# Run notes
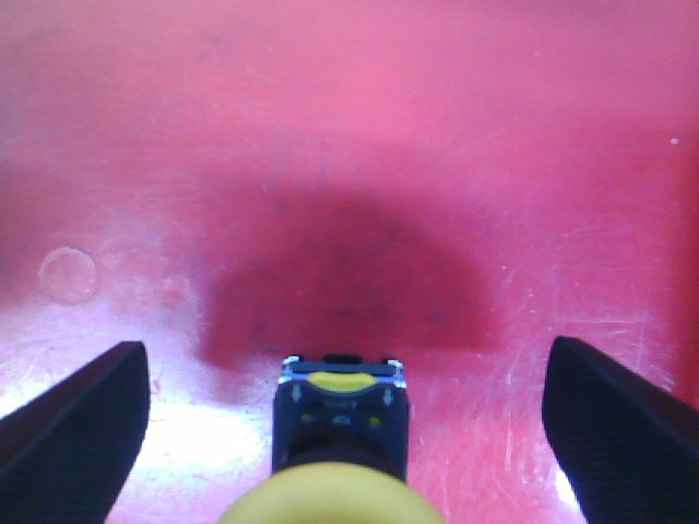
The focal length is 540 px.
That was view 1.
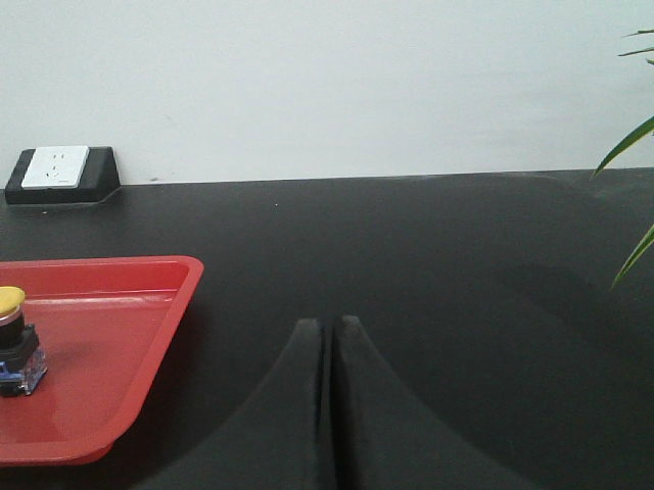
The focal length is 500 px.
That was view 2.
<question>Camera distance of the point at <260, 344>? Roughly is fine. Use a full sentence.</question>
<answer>From the viewpoint of this photo, the point at <260, 344> is 44 cm away.</answer>
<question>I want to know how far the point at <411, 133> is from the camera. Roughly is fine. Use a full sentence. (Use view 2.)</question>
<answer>The range from the camera to the point at <411, 133> is 86 cm.</answer>
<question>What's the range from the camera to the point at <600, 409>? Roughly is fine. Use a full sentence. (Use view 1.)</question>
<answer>The camera sees the point at <600, 409> at a depth of 9 cm.</answer>
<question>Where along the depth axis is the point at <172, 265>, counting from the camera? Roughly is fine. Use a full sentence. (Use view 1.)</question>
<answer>The photo places the point at <172, 265> at a depth of 15 cm.</answer>
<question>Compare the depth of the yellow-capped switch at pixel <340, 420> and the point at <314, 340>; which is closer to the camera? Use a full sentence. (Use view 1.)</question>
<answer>Comparing how far the yellow-capped switch at pixel <340, 420> and the point at <314, 340> are from the camera, the nearer is the yellow-capped switch at pixel <340, 420>.</answer>
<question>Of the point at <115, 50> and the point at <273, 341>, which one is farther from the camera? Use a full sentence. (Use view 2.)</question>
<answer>Depth comparison of the point at <273, 341> and the point at <115, 50>: the farther is the point at <115, 50>.</answer>
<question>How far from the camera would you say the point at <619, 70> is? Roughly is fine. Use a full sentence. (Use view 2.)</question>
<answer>The point at <619, 70> has a depth from the camera of 82 cm.</answer>
